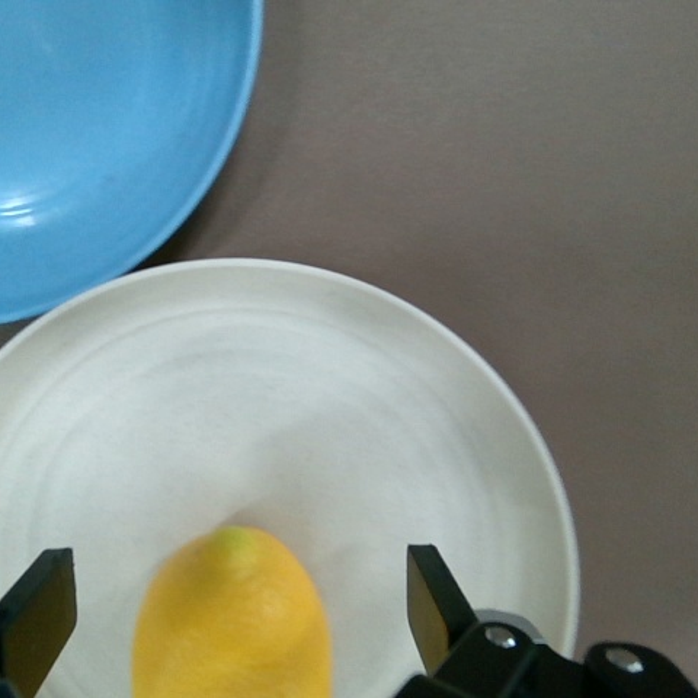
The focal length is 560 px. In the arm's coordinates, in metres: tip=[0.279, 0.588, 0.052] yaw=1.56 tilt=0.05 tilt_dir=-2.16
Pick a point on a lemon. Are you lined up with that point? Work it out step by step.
Lemon: at (234, 615)
Spot straight below the gripper: (252, 504)
Offset right in the image ≈ -0.003 m
Offset up in the image ≈ -0.022 m
Image right, in the arm's axes = (cos(yaw), sin(yaw)) = (cos(1.56), sin(1.56)) = (0.011, 1.000)
Image up, in the arm's axes = (-sin(yaw), cos(yaw)) = (-1.000, 0.011)
Move = offset right × image right + offset up × image up = -0.003 × (0.011, 1.000) + (-0.022) × (-1.000, 0.011) = (0.022, -0.003) m
Target = tip + move = (0.279, 0.588) + (0.022, -0.003) = (0.301, 0.585) m
Length of the move = √(0.022² + (-0.003)²) = 0.022 m
Lined up (within 0.02 m)? 0.022 ≥ 0.02, so no
